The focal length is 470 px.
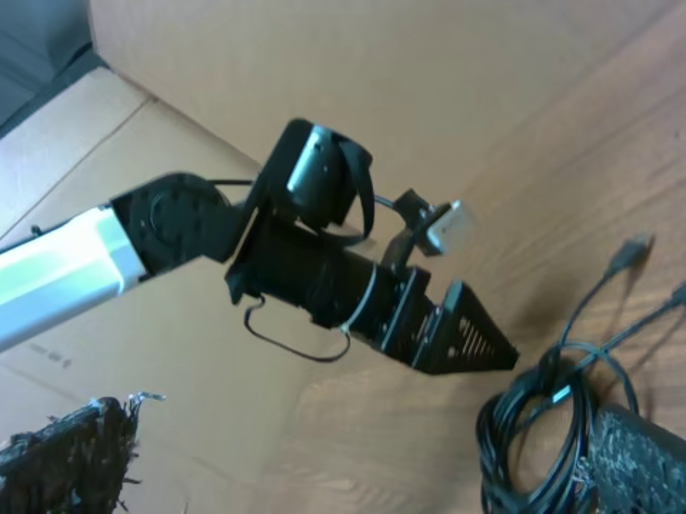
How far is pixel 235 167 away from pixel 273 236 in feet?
2.681

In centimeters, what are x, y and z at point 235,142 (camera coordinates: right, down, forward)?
(-23.6, -25.3, 103.3)

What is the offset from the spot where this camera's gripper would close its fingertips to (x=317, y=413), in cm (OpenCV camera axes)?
(-4.8, 24.3, 73.1)

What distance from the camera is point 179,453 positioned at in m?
0.897

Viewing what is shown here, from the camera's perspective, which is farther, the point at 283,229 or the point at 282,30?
the point at 282,30

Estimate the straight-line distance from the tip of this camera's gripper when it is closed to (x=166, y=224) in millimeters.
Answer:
245

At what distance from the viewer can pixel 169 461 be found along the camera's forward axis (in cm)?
88.7

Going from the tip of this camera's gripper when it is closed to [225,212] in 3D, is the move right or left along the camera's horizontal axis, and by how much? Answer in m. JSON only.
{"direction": "left", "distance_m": 0.081}

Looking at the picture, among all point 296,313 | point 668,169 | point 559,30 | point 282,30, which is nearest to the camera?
point 668,169

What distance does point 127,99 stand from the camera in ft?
3.448

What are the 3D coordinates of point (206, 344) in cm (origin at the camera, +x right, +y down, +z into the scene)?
(-28.0, 18.2, 97.4)

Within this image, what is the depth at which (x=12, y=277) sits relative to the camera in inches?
11.88

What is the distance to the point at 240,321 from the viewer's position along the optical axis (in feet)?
3.321

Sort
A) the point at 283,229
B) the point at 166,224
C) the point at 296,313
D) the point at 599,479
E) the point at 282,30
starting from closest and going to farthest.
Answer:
the point at 599,479 < the point at 166,224 < the point at 283,229 < the point at 282,30 < the point at 296,313

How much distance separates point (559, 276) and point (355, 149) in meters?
0.226

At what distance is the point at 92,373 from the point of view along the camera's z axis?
89.0 centimetres

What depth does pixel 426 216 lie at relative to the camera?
364mm

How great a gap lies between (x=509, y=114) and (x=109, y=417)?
701mm

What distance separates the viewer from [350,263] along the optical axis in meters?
0.335

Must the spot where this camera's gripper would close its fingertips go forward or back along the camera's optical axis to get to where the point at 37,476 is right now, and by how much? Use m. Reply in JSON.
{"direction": "back", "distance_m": 0.026}

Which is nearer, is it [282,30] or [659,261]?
[659,261]

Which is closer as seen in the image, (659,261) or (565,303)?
(659,261)

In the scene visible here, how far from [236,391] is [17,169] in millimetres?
639

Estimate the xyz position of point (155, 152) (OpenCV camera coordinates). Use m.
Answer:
(-0.413, -0.232, 1.044)

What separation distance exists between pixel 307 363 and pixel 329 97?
0.563m

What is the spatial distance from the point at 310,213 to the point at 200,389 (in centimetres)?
73.7

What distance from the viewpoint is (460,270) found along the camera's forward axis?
60.9 cm
